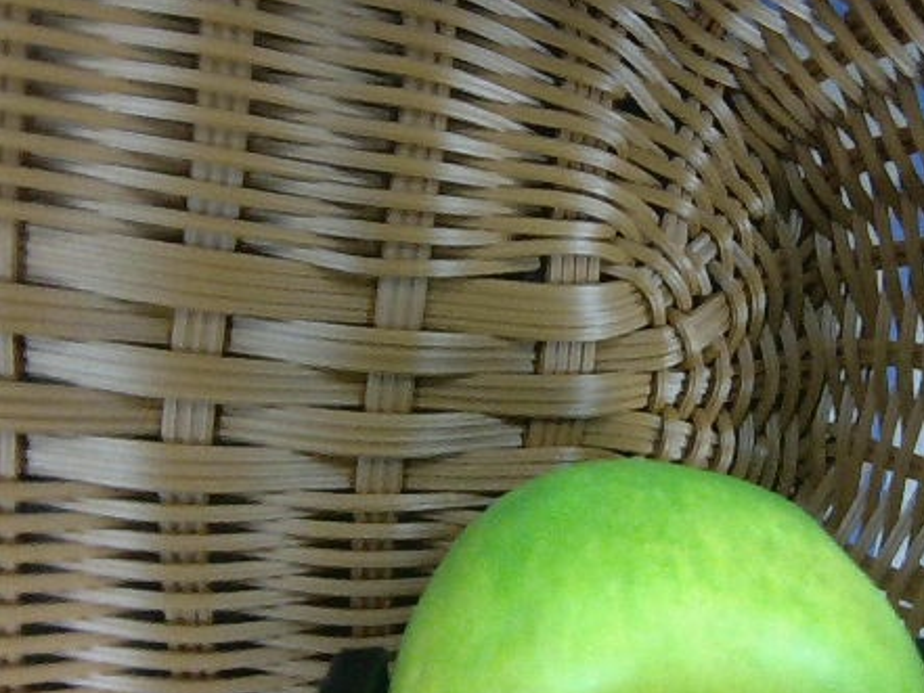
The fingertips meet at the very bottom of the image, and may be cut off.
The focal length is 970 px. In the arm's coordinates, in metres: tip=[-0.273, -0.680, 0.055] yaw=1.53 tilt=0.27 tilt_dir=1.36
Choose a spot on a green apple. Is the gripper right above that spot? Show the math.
Green apple: at (644, 647)
Where the gripper would land: (575, 580)
Gap right in the picture ≈ -0.013 m, ignoring height (the point only appears right of the landing spot because of the viewpoint)
Gap up in the picture ≈ 0.025 m, ignoring height (the point only appears below the landing spot because of the viewpoint)
Picture right, in the arm's axes = (cos(yaw), sin(yaw)) = (cos(1.53), sin(1.53)) = (0.041, 0.999)
Picture up, in the arm's axes = (-sin(yaw), cos(yaw)) = (-0.999, 0.041)
Move = gap right × picture right + gap up × picture up = -0.013 × (0.041, 0.999) + 0.025 × (-0.999, 0.041) = (-0.026, -0.012) m
New position = tip + move = (-0.273, -0.680) + (-0.026, -0.012) = (-0.299, -0.692) m
Distance to move = √((-0.026)² + (-0.012)²) = 0.029 m
Lined up (within 0.02 m)? 0.029 ≥ 0.02, so no
